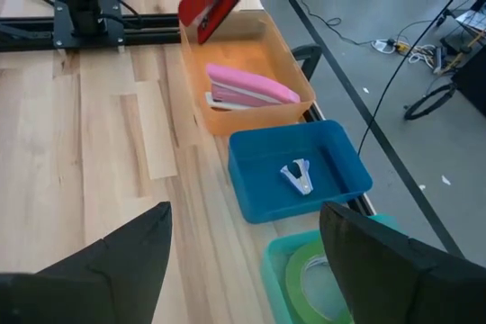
<question>Side offset from my fingertips to the green tape roll (inches)? Return JSON. Use signs: + is right.</question>
<answer>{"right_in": 4.1}</answer>
<question>So if I just push forward from here, do I pass within 0.5 inches of the pink stapler at (245, 90)? Return JSON.</question>
<answer>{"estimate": false}</answer>
<question>If I wanted my jaws lined up with the red stapler at (204, 13), how far would I slide sideways (inches)? Return JSON. Count right as positive.</question>
<answer>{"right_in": -1.5}</answer>
<question>Should the jaws be shifted right to match up with the blue bin at (265, 148)? Return JSON.</question>
<answer>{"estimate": true}</answer>
<question>How far in front of the tool tip does the red stapler at (204, 13) sit along the gripper's axis, ignoring sideways offset (inches)? Return JSON.</question>
<answer>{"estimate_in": 16.1}</answer>
<question>how far in front of the tool tip is the green tape roll, along the approach
Report lengths in inches. Return JSON.</question>
<answer>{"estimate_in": 8.6}</answer>
<question>What is the vertical displacement of the red stapler at (204, 13) from the gripper axis in the tool frame (inches)? Return JSON. Count down as positive.</question>
<answer>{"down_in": -4.6}</answer>
<question>Give the vertical distance between the gripper's pointing direction and the green tape roll in the hand-mounted camera view. Report lengths in inches. Return JSON. Count down as positive.</question>
<answer>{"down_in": 7.6}</answer>
